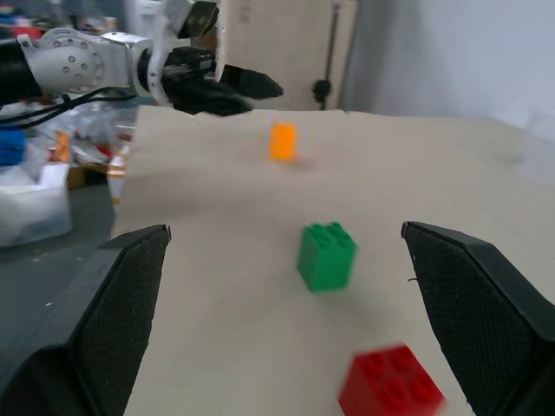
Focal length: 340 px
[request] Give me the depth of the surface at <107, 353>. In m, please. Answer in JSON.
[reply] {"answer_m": 0.063}
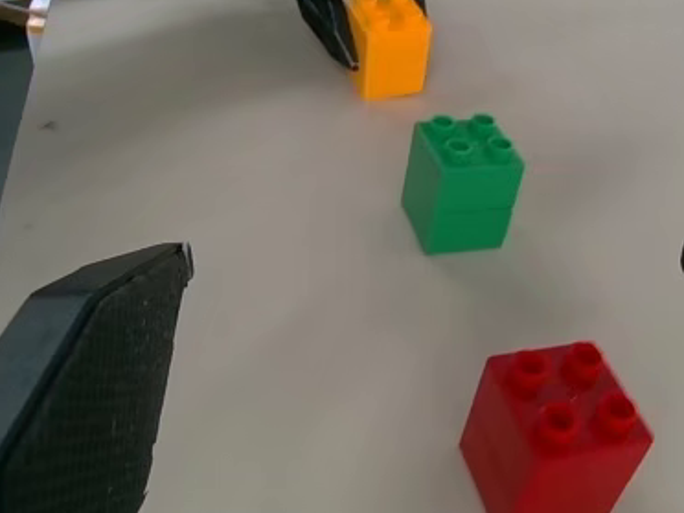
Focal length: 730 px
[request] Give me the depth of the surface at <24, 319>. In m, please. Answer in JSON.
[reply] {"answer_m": 0.076}
